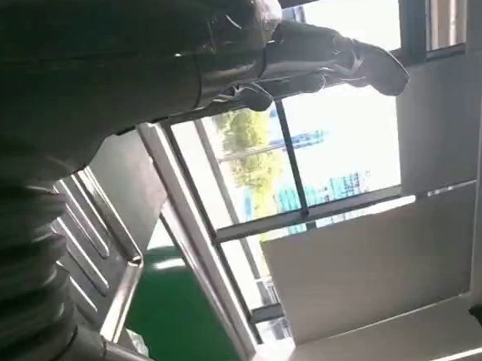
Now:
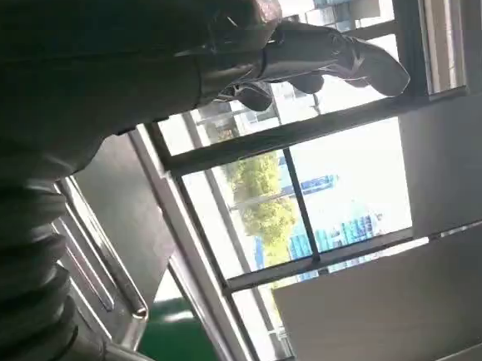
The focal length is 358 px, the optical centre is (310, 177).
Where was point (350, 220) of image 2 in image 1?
[339, 176]
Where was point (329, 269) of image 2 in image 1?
[316, 223]
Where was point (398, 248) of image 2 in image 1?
[385, 205]
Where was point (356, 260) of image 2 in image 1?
[343, 216]
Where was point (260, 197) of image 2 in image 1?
[249, 149]
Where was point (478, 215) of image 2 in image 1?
[465, 176]
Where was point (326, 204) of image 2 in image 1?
[317, 160]
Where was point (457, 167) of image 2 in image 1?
[449, 128]
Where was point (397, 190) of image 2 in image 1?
[388, 148]
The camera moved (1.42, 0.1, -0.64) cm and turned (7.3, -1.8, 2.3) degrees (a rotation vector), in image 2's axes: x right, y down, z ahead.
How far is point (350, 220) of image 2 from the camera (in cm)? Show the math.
Same point in image 1: (339, 176)
Lens distortion: small
With the camera's turn undone = (339, 176) rotated by (-7.3, 1.8, -2.3) degrees = (351, 220)
Disparity in x = 351 − 350 = 1 px, too small to triangulate
Depth by eye ≈ 301.4 cm
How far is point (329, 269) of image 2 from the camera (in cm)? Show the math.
Same point in image 1: (316, 223)
Lens distortion: small
With the camera's turn undone = (316, 223) rotated by (-7.3, 1.8, -2.3) degrees = (330, 270)
Disparity in x = 330 − 329 = 1 px, too small to triangulate
Depth by eye ≈ 307.4 cm
